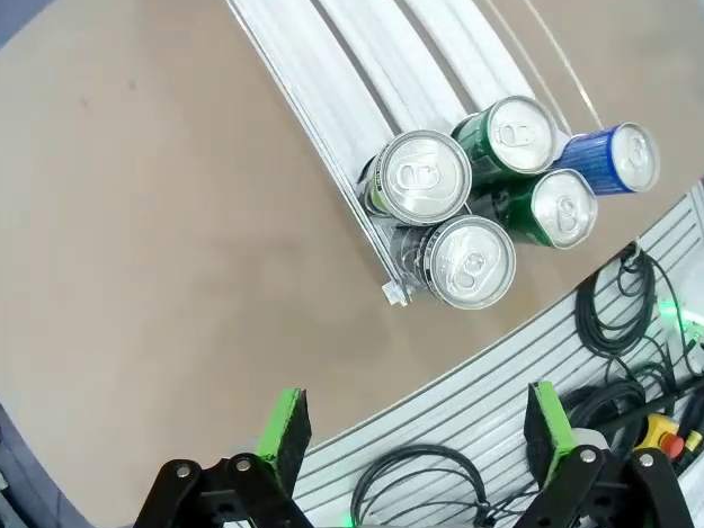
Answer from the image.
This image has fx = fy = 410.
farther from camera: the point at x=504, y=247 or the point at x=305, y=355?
The point at x=305, y=355
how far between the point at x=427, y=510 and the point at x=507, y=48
64.8 cm
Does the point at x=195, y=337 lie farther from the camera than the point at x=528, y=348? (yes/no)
No
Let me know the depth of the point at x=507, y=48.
36.3 cm
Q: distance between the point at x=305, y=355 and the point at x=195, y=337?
10.7 cm
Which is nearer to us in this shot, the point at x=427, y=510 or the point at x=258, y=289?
The point at x=258, y=289
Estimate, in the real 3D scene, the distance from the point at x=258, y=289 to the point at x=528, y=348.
40.4 cm
